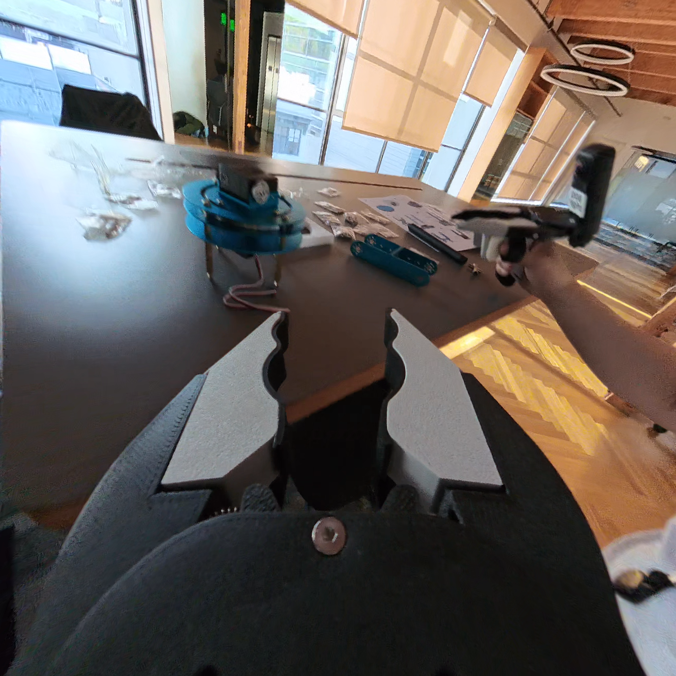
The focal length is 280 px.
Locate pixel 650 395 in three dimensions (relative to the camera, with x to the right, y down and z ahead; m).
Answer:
(0.416, 0.077, 0.378)

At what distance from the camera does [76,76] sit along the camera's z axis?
2.372 meters

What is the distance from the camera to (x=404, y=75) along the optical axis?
3857mm

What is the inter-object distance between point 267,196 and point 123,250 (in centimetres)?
16.5

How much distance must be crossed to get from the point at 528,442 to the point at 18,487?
215mm

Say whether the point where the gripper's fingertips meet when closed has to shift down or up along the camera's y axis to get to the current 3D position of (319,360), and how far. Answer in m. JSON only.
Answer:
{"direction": "down", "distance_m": 0.034}

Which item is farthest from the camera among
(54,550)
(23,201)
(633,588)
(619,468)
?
(619,468)

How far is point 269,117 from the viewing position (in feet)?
11.011

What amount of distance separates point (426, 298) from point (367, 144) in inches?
199.66

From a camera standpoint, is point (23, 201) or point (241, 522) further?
point (23, 201)

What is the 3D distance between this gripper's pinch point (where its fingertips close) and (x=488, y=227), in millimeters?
344

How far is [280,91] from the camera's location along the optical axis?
10.855 feet

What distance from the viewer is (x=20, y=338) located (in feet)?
0.637

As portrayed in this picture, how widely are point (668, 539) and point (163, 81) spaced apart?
11.475 feet

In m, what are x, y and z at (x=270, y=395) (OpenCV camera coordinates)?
(-0.020, 0.017, 0.085)

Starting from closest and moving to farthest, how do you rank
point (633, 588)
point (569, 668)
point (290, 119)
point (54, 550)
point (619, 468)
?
point (569, 668) < point (633, 588) < point (54, 550) < point (619, 468) < point (290, 119)

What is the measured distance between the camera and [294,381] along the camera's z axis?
0.225m

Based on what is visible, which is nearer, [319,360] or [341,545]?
[341,545]

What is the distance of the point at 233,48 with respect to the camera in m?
2.867

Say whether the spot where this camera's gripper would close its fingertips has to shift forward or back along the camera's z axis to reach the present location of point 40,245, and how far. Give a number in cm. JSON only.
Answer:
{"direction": "forward", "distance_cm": 12.0}

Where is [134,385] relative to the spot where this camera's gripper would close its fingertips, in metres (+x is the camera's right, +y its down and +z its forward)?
(-0.135, 0.046, 0.036)

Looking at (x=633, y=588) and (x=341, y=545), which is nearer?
(x=341, y=545)

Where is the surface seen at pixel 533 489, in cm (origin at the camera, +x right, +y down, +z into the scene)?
(4.2, 3.2, 6.1)

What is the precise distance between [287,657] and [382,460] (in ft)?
0.145

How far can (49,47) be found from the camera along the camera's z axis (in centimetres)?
220.3

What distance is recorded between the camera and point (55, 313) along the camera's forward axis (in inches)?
8.53

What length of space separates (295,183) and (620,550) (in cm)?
78.9
